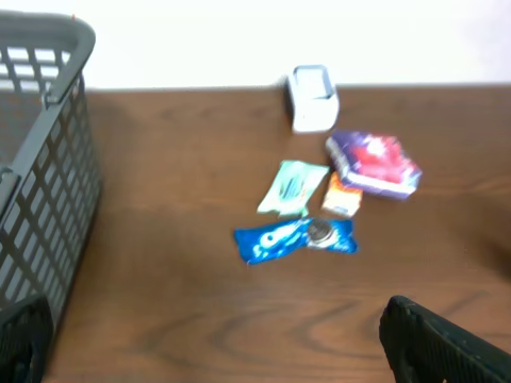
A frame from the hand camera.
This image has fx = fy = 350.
Tell me the gap between the fingertips and the Oreo packet located at (x=267, y=243). Measure in centimeters.
~43.8 centimeters
